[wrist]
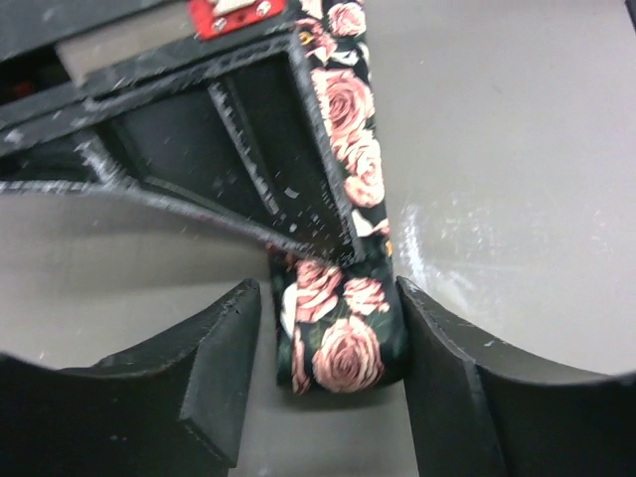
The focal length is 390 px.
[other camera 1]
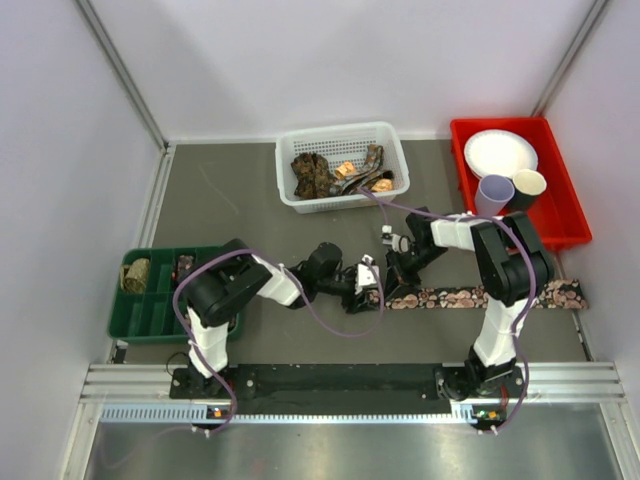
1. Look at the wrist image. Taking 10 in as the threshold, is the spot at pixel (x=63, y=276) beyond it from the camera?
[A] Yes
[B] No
[B]
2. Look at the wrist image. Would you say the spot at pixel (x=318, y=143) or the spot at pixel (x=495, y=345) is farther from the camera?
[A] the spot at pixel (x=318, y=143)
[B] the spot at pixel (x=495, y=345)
[A]
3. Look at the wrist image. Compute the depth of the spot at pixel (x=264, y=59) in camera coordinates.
4 in
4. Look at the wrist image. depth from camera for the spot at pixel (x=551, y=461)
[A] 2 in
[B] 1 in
[A]
